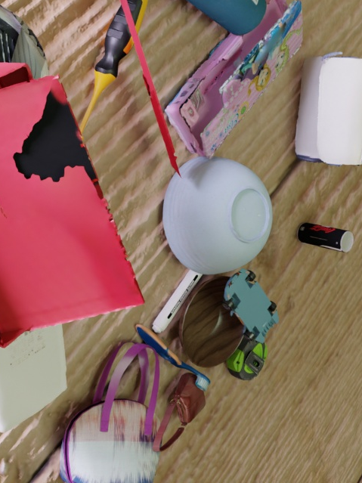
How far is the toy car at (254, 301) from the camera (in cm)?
89.3
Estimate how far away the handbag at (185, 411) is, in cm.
84.9
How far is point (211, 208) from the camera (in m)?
0.81
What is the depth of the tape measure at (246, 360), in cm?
96.0
